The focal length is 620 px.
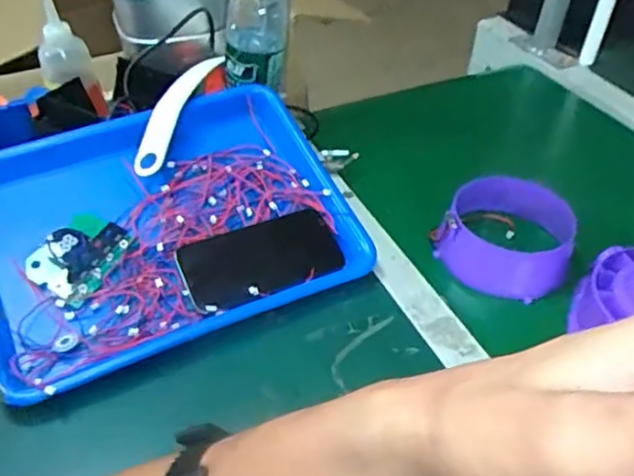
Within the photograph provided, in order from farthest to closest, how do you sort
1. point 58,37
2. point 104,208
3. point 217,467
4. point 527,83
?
point 527,83
point 58,37
point 104,208
point 217,467

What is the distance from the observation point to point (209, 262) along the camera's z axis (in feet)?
1.796

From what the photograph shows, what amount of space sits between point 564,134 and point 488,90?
0.155m

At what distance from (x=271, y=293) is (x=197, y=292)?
6.4 centimetres

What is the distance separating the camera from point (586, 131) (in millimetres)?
964

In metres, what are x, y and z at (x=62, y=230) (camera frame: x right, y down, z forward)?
(-0.224, -0.007, 0.538)

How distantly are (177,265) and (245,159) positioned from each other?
138 mm

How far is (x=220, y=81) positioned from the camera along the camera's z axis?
2.192 ft

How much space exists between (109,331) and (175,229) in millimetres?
113

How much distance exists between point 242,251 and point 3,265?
203 mm

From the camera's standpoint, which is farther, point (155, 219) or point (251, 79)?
point (251, 79)

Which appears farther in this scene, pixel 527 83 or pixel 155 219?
pixel 527 83

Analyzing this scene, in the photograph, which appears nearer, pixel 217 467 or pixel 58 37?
pixel 217 467

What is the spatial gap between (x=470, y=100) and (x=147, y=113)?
505mm

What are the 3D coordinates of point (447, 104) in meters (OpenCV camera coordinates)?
(0.191, -0.195, 0.915)

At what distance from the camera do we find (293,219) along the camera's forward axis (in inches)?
22.98

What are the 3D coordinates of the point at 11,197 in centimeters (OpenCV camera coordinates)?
(-27.6, -3.7, 55.0)

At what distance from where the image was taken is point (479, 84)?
90.4cm

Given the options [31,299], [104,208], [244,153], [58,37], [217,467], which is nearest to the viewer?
[217,467]

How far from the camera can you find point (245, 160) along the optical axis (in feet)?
2.035

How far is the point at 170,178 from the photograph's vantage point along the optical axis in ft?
1.958

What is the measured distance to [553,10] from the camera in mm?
913

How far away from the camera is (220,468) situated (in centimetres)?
26.2
